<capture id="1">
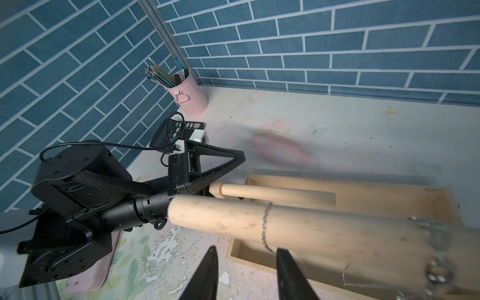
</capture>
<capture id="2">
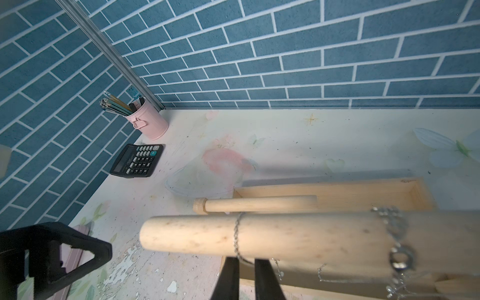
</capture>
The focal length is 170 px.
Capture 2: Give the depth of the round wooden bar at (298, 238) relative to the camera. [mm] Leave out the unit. 69
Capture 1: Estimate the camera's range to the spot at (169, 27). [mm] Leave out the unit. 593
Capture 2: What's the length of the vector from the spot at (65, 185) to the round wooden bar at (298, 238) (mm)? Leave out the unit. 810
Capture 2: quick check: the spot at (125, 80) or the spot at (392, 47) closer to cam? spot at (392, 47)
